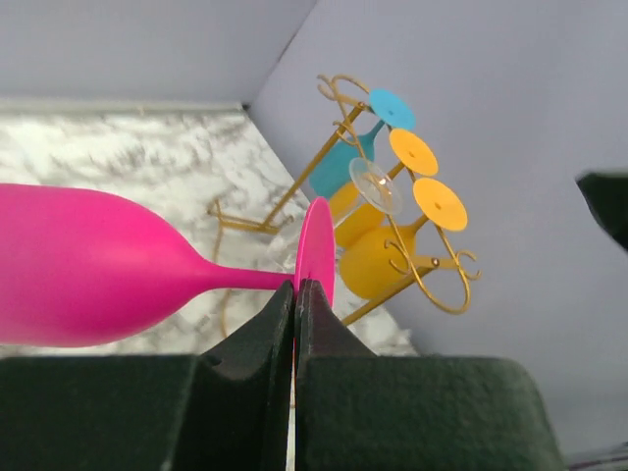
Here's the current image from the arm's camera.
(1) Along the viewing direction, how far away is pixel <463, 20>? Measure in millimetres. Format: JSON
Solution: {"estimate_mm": 650}
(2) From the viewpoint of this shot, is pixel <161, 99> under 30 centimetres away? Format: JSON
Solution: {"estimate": false}
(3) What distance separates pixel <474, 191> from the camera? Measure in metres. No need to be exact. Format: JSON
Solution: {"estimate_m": 0.72}
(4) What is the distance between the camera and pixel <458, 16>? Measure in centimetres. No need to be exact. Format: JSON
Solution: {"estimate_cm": 65}
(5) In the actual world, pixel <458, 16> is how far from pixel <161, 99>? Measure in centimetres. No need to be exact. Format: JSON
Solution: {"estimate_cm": 57}
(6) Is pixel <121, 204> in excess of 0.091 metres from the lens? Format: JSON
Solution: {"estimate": true}
